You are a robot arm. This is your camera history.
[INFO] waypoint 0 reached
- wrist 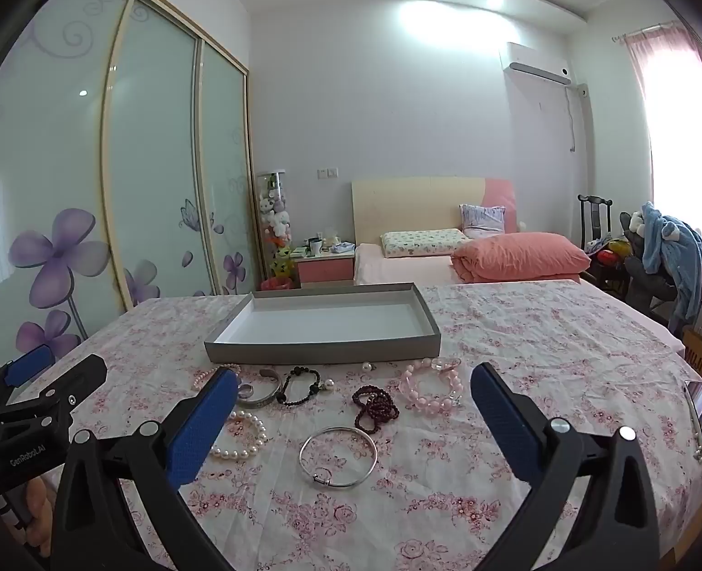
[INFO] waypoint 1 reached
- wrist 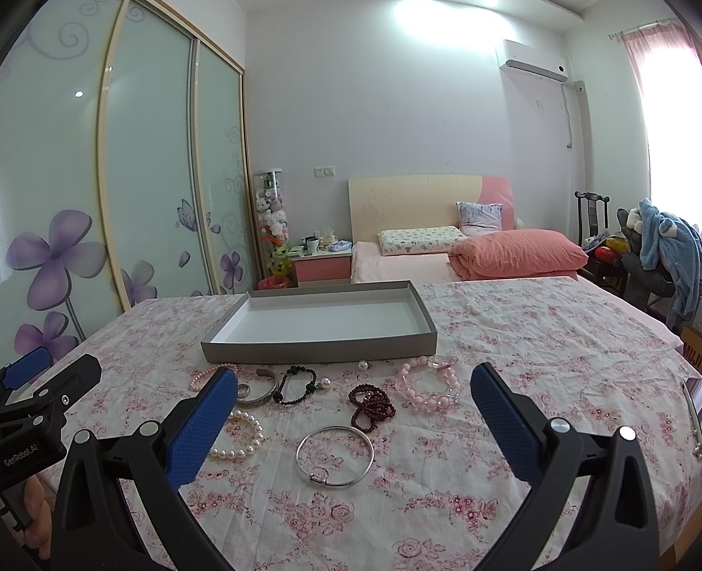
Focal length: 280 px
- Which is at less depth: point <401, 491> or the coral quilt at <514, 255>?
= point <401, 491>
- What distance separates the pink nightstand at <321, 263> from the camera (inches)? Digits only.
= 85.6
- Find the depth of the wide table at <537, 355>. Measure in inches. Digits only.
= 12.2
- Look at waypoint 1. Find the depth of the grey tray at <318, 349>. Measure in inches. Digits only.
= 13.6
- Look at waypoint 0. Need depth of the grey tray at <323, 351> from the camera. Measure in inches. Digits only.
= 13.7
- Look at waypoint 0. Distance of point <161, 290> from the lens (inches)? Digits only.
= 46.3
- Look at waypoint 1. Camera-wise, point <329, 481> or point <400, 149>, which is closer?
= point <329, 481>
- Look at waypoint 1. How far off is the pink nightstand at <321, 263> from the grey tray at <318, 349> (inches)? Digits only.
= 73.0
